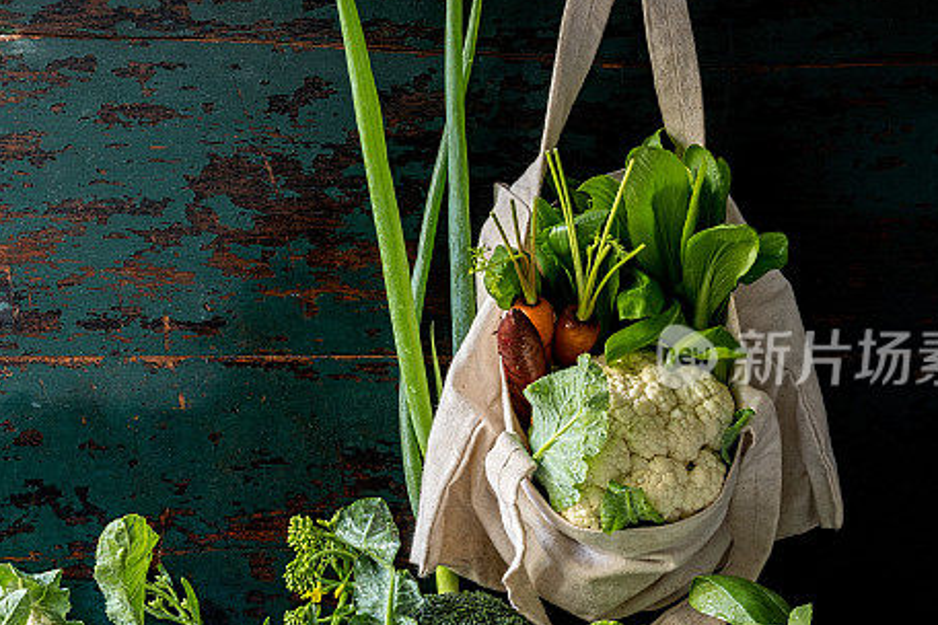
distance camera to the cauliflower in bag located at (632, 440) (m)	1.6
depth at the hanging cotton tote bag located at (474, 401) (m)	1.7
